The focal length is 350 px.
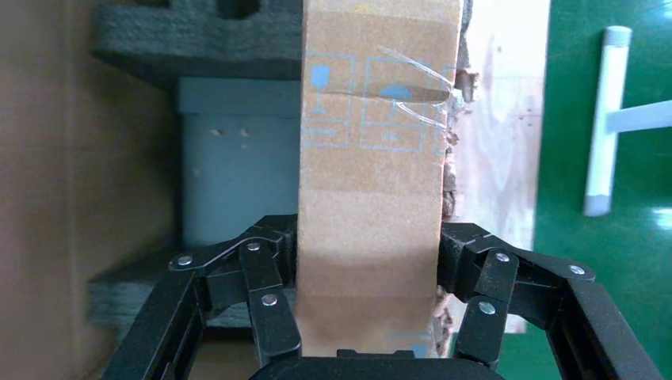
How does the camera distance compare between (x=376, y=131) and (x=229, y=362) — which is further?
(x=229, y=362)

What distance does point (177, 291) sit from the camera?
9.3 centimetres

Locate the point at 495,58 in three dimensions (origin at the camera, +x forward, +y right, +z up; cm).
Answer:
(70.0, 32.1, 27.5)

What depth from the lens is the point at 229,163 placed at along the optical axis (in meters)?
0.404

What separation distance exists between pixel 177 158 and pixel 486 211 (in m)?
0.631

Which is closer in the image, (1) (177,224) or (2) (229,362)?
(2) (229,362)

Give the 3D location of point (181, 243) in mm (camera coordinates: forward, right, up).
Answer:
(421, -191, -61)

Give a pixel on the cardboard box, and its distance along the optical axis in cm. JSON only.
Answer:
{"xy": [376, 166], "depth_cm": 12.5}

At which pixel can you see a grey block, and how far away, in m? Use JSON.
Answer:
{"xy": [238, 158], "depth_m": 0.404}

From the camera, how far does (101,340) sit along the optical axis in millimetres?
337

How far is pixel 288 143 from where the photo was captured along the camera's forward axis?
0.401 metres

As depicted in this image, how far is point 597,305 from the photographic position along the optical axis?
0.089 meters

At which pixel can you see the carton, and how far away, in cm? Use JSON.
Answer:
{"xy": [40, 175], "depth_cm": 27.3}

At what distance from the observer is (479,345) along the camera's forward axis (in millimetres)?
76

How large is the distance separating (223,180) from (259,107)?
9.8 centimetres

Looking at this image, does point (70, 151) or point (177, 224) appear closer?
point (70, 151)

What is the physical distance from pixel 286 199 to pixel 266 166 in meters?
0.045

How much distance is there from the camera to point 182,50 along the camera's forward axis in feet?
0.974

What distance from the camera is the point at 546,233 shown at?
777 millimetres

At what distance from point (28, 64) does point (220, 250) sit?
0.892 feet
